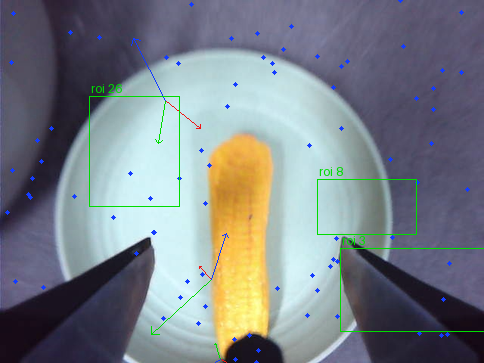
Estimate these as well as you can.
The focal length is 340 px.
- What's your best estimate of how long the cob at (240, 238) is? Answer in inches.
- 4.6 inches
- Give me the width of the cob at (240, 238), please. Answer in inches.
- 1.2 inches
